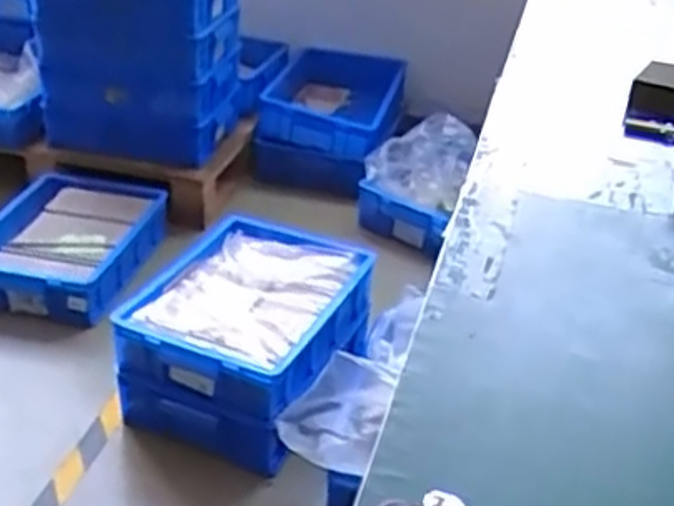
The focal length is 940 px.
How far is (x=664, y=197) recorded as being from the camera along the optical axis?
734mm

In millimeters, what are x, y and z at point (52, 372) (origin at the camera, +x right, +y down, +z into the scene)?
(-547, 229, 1783)

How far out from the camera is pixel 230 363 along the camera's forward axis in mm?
1452

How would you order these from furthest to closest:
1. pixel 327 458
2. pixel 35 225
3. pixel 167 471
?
pixel 35 225 → pixel 167 471 → pixel 327 458

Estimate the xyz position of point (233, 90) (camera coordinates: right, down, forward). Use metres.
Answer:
(-0.267, -0.421, 2.428)

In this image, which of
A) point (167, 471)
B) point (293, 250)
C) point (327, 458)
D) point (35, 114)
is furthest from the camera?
point (35, 114)

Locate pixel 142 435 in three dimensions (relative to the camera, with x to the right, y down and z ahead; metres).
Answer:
(-0.327, 0.307, 1.568)

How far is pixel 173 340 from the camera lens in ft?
4.86

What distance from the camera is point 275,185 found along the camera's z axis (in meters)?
2.49

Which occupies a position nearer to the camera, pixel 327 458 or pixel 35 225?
pixel 327 458

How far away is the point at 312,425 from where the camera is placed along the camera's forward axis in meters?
1.44

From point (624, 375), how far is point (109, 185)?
71.02 inches

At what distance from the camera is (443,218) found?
206.2 cm

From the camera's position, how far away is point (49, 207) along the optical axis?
7.078 feet

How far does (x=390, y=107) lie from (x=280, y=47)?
0.55 m

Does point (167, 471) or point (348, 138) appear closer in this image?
point (167, 471)

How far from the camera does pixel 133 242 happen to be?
2036mm

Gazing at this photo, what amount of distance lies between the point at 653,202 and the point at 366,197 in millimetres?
1524

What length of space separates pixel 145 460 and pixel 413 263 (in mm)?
845

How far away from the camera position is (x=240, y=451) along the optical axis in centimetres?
148.6

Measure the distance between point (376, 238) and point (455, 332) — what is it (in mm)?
1651

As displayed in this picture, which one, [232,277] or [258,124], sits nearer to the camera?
[232,277]

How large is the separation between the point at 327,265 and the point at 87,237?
63.7cm
